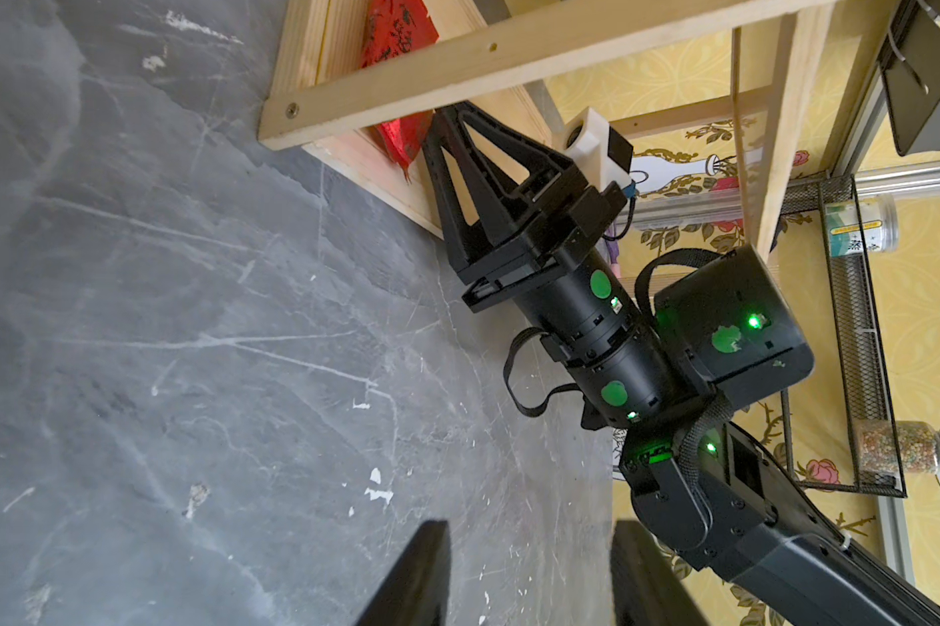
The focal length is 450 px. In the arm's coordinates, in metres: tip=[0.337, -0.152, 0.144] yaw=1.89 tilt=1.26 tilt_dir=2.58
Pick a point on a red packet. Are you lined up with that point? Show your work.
Red packet: pixel (398, 28)
Going straight down, the gripper lands at: (134, 488)
Error right in the picture ≈ 0.062 m
Error up in the picture ≈ 0.195 m
Picture right, in the arm's axes = (cos(yaw), sin(yaw)) = (cos(1.89), sin(1.89)) = (-0.314, 0.949)
Picture up, in the arm's axes = (-sin(yaw), cos(yaw)) = (-0.949, -0.314)
Move = error right × picture right + error up × picture up = 0.062 × (-0.314, 0.949) + 0.195 × (-0.949, -0.314) = (-0.205, -0.002) m
Target = tip + move = (0.337, -0.152) + (-0.205, -0.002) = (0.132, -0.154) m
Length of the move = √((-0.205)² + (-0.002)²) = 0.205 m
Lined up (within 0.02 m)? 0.205 ≥ 0.02, so no
